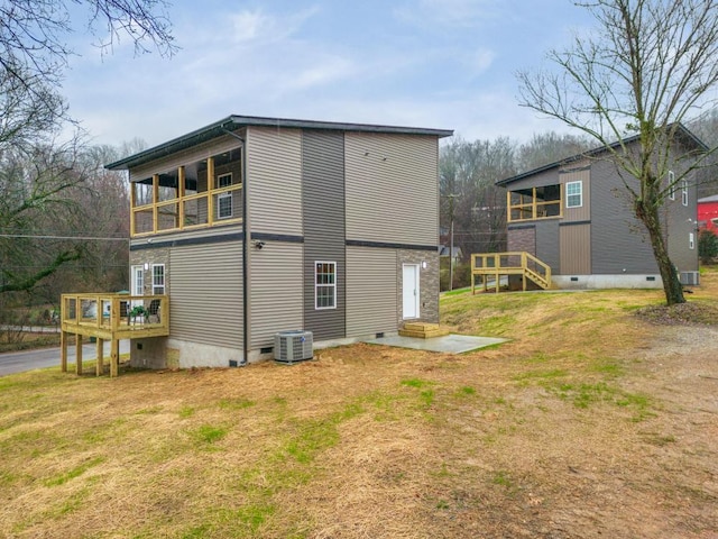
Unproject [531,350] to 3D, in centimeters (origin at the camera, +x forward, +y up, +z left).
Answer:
(1098, -198, -419)

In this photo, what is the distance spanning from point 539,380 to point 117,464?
656cm

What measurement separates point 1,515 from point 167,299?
368 inches

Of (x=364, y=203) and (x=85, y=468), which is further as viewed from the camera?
(x=364, y=203)

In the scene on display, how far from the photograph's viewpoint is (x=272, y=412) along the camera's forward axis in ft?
22.8

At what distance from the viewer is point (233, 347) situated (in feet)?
36.8

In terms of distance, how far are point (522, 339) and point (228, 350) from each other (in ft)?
26.8

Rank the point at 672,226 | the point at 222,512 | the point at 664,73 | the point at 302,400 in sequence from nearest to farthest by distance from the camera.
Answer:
1. the point at 222,512
2. the point at 302,400
3. the point at 664,73
4. the point at 672,226

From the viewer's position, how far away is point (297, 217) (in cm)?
1193

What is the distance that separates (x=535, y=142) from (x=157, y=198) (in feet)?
152

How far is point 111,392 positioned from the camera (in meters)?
9.94

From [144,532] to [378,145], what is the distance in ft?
39.2

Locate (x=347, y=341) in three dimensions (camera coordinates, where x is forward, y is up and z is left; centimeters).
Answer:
(1293, -207, 34)

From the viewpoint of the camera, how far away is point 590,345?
10.6 m

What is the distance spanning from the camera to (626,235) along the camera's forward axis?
20.2 metres

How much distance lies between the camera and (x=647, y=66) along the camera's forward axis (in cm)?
1259

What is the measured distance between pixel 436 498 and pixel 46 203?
75.3 feet

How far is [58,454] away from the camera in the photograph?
19.6ft

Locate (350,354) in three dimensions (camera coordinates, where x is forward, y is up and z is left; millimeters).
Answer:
(11633, -2181, 217)

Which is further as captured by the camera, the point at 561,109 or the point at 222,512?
the point at 561,109

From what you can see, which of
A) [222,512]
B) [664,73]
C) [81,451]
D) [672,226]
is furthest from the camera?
[672,226]

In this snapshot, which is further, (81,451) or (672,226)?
(672,226)

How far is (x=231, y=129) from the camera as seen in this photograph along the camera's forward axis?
11.3 metres
